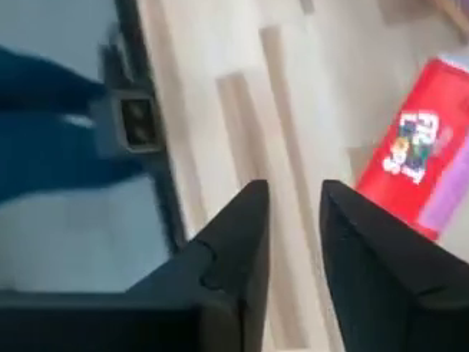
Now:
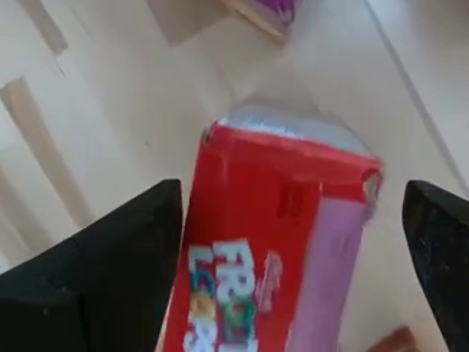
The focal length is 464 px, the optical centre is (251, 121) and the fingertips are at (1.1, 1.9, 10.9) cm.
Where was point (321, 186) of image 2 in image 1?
out of view
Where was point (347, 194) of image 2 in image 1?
out of view
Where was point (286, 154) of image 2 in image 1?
out of view
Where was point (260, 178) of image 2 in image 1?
[454, 87]
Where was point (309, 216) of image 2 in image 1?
out of view
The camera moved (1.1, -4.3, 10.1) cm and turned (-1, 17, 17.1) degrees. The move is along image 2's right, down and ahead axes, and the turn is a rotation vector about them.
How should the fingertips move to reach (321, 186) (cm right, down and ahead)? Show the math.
Same point in image 1: out of view, so can't triangulate
Estimated depth ≈ 9.5 cm
Right of the camera = (x − centre x) × depth / focal length = (321 − 251) × 9.5 / 464 = 1.4 cm
Down from the camera = (y − centre y) × depth / focal length = (186 − 121) × 9.5 / 464 = 1.3 cm
Offset = (right, down, depth) − fingertips = (1.4, 1.3, 9.5) − (1.1, 1.9, 10.9) = (0.3, -0.6, -1.4) cm
Between the fingers? yes
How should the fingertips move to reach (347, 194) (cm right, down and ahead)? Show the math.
Same point in image 1: out of view, so can't triangulate
Estimated depth ≈ 9.6 cm
Right of the camera = (x − centre x) × depth / focal length = (347 − 251) × 9.6 / 464 = 2.0 cm
Down from the camera = (y − centre y) × depth / focal length = (194 − 121) × 9.6 / 464 = 1.5 cm
Offset = (right, down, depth) − fingertips = (2.0, 1.5, 9.6) − (1.1, 1.9, 10.9) = (0.9, -0.4, -1.3) cm
Between the fingers? yes
